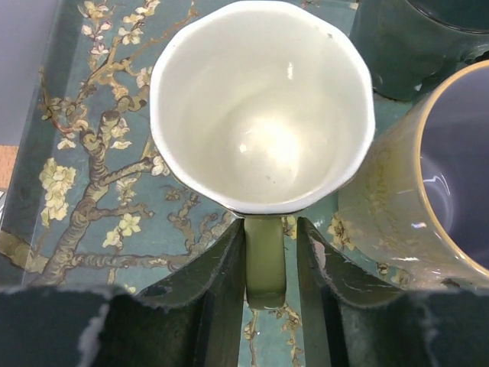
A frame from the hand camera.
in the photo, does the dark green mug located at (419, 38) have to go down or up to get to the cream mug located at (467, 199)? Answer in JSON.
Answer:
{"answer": "down"}
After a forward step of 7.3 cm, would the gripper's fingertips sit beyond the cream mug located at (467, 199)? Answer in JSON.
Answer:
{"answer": true}
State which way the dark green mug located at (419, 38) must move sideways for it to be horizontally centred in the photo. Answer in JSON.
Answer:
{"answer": "left"}
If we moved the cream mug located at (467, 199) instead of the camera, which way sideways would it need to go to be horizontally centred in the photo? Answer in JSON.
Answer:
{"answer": "left"}
